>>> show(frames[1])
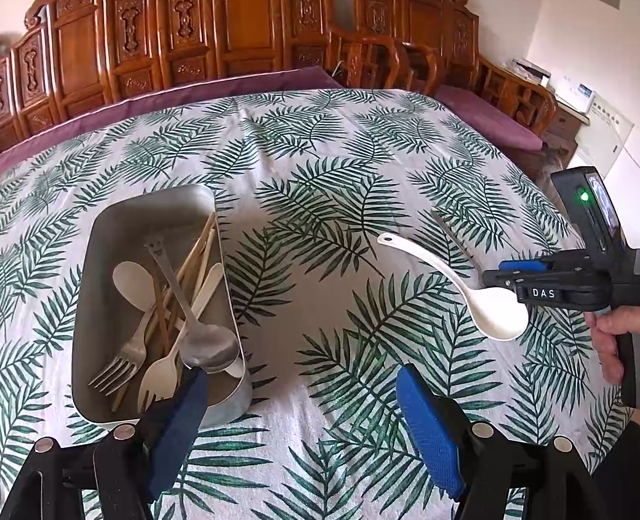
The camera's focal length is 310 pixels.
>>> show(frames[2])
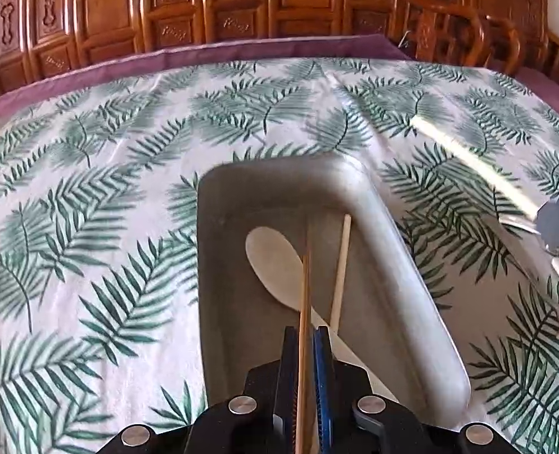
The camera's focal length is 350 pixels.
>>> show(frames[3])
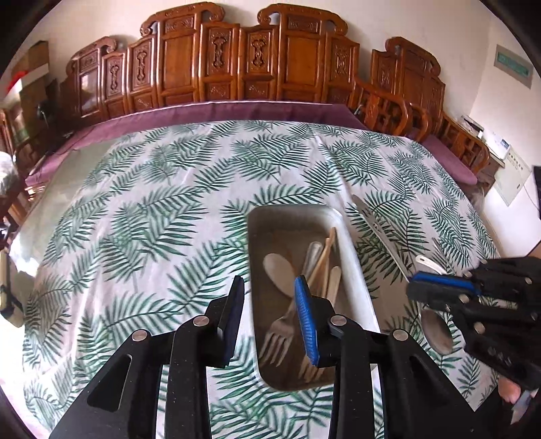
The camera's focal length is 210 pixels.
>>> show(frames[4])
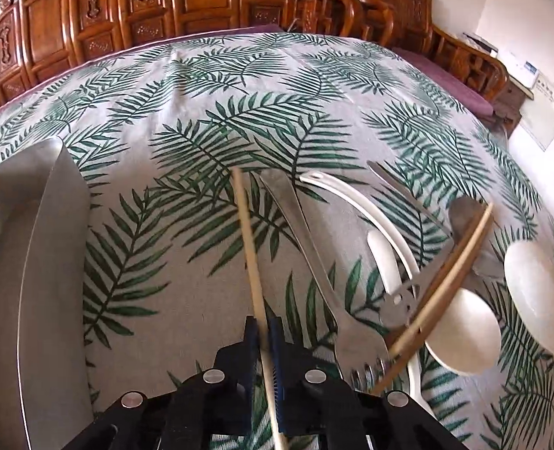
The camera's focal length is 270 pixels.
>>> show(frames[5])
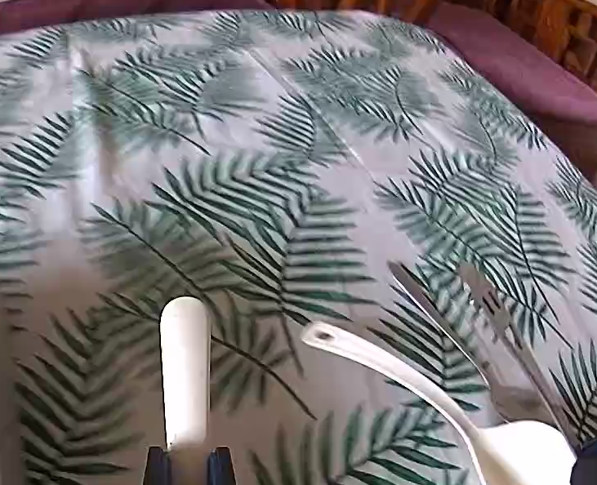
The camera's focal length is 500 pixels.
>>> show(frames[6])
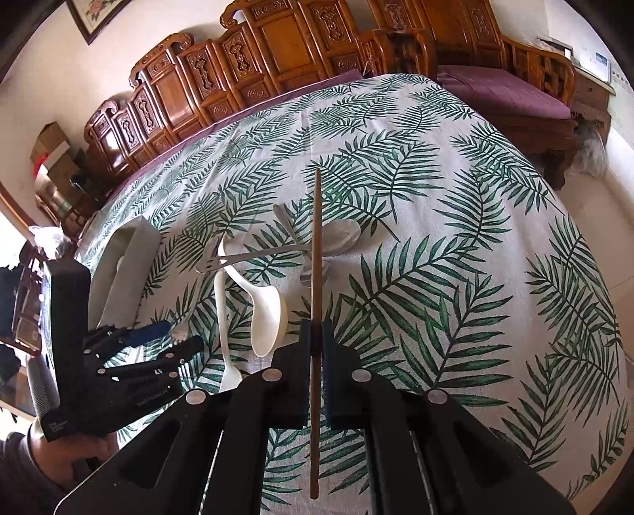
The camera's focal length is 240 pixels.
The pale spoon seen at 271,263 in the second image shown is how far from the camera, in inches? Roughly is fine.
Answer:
9
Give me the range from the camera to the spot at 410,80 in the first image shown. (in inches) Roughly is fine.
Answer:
33
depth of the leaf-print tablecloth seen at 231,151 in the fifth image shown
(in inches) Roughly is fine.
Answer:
15
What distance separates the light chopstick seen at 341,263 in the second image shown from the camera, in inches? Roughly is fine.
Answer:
10
